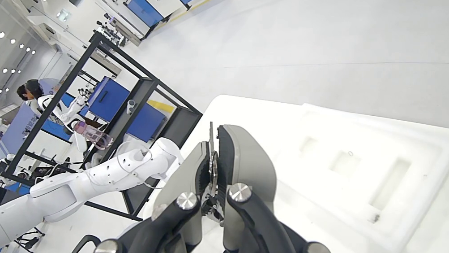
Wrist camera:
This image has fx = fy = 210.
Question: Not the length, the width: how wide is the white foam tray?
Answer: 8.3 inches.

Question: Work out how long the white foam tray is.
Answer: 11.9 inches.

Question: Quick one: depth of the white foam tray?
Answer: 15.2 inches.

